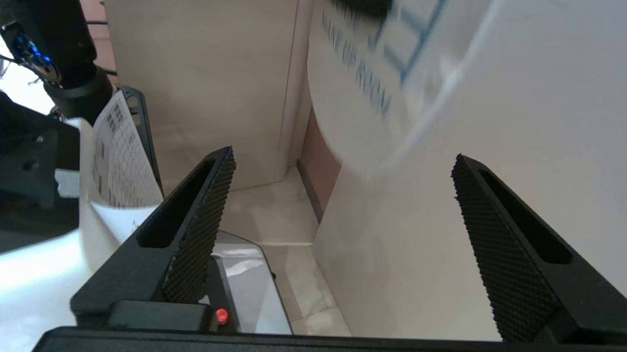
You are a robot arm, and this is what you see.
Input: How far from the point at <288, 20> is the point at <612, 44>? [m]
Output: 0.630
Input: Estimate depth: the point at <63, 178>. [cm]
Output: 21.2
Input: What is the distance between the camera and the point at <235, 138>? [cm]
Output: 94.4
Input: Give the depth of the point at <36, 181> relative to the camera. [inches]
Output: 7.9
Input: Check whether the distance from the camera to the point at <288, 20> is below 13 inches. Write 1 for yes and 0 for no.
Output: 0
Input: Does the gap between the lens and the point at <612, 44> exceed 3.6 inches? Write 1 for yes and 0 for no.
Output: 1
